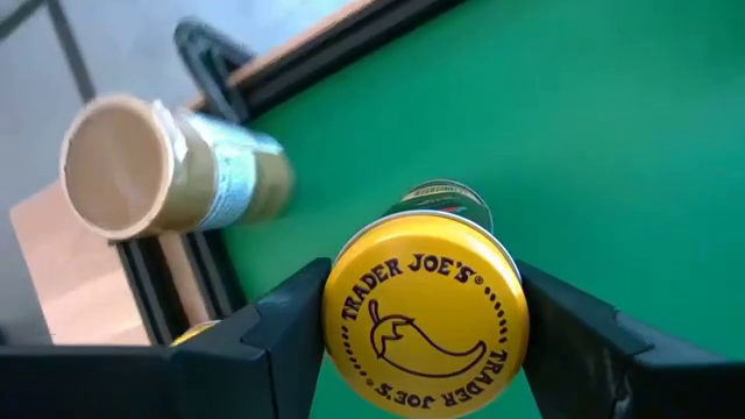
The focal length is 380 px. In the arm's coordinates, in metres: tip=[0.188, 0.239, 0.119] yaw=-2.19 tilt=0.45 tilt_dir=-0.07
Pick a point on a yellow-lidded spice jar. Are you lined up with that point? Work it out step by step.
Yellow-lidded spice jar: at (425, 320)
Where the gripper would land: (410, 279)
Gap right in the picture ≈ 0.008 m
Gap up in the picture ≈ -0.004 m
Picture right, in the arm's axes = (cos(yaw), sin(yaw)) = (cos(-2.19), sin(-2.19)) = (-0.580, -0.814)
Picture up, in the arm's axes = (-sin(yaw), cos(yaw)) = (0.814, -0.580)
Move = gap right × picture right + gap up × picture up = 0.008 × (-0.580, -0.814) + (-0.004) × (0.814, -0.580) = (-0.008, -0.004) m
Goal = tip + move = (0.188, 0.239) + (-0.008, -0.004) = (0.180, 0.235) m
Distance to move = √((-0.008)² + (-0.004)²) = 0.009 m
Lined up (within 0.02 m)? 0.009 < 0.02, so yes
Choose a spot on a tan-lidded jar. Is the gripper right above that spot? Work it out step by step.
Tan-lidded jar: at (116, 163)
Where the gripper would land: (410, 279)
Gap right in the picture ≈ -0.123 m
Gap up in the picture ≈ 0.042 m
Picture right, in the arm's axes = (cos(yaw), sin(yaw)) = (cos(-2.19), sin(-2.19)) = (-0.580, -0.814)
Picture up, in the arm's axes = (-sin(yaw), cos(yaw)) = (0.814, -0.580)
Move = gap right × picture right + gap up × picture up = -0.123 × (-0.580, -0.814) + 0.042 × (0.814, -0.580) = (0.106, 0.076) m
Goal = tip + move = (0.188, 0.239) + (0.106, 0.076) = (0.294, 0.315) m
Distance to move = √(0.106² + 0.076²) = 0.130 m
Lined up (within 0.02 m)? 0.130 ≥ 0.02, so no
